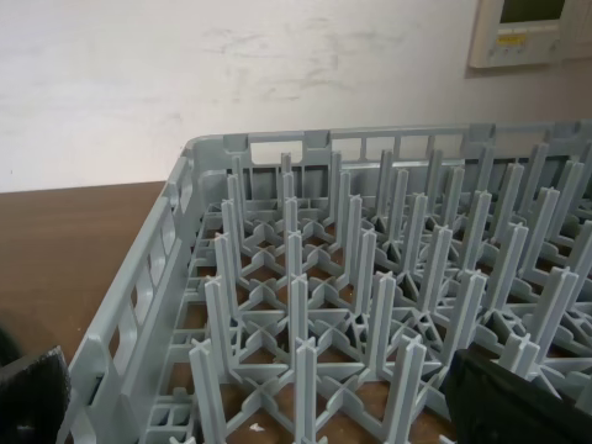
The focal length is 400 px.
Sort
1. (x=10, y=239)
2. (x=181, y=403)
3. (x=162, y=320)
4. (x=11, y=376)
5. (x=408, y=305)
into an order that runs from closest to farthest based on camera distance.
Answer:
(x=11, y=376) < (x=181, y=403) < (x=162, y=320) < (x=408, y=305) < (x=10, y=239)

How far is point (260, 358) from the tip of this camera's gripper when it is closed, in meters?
0.215

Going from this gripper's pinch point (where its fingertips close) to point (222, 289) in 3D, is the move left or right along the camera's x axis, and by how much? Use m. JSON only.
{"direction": "left", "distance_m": 0.037}

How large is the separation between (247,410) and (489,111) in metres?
0.578

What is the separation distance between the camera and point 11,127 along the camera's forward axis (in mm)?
538

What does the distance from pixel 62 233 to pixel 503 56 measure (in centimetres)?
64.1

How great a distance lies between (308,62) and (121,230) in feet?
1.119

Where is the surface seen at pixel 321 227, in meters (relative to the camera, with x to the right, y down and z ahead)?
(0.027, 0.006, 0.447)

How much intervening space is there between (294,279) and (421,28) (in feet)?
1.537

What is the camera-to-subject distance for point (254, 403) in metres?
0.253

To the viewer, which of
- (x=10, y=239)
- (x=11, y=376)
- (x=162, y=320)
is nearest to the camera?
(x=11, y=376)

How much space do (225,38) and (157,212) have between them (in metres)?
0.330

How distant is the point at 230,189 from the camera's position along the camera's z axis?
0.419m

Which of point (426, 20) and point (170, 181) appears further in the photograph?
point (426, 20)

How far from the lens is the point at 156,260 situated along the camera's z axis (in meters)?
0.291

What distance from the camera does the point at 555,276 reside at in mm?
260

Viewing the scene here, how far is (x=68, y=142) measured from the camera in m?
0.559

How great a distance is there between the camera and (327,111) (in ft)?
1.963

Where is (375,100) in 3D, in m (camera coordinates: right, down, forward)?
(0.115, -0.179, 0.601)

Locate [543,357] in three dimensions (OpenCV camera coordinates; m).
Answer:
(0.167, 0.092, 0.288)

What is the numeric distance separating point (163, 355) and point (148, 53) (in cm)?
41.9

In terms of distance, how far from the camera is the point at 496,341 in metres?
0.306

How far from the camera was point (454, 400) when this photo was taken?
0.313ft

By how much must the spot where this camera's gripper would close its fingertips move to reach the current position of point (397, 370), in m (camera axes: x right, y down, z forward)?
(0.063, 0.043, 0.122)

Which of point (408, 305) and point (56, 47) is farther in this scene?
point (56, 47)

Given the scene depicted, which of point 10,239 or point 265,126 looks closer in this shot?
point 10,239

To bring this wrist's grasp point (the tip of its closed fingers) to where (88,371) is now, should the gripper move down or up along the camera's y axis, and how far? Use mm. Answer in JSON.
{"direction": "down", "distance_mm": 39}
